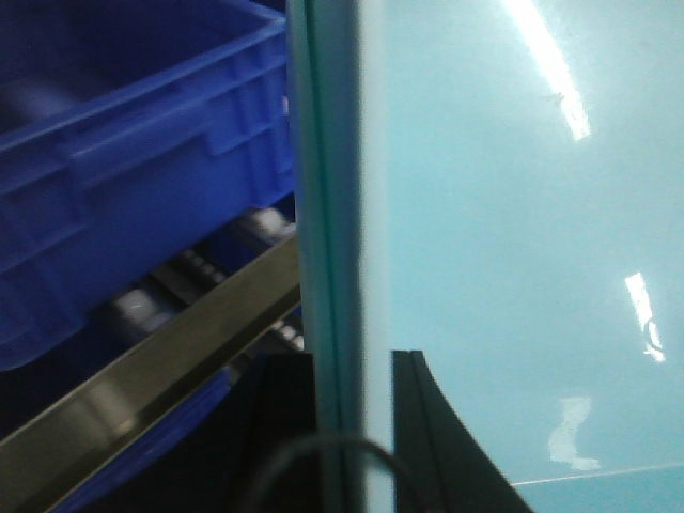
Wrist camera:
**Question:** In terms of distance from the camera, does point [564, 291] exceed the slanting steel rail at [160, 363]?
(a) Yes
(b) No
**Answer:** (b) No

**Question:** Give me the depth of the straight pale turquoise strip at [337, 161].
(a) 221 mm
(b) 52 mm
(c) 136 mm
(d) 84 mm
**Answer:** (d) 84 mm

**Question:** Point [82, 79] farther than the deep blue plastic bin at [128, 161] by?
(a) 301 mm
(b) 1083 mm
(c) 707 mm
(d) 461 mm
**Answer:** (a) 301 mm

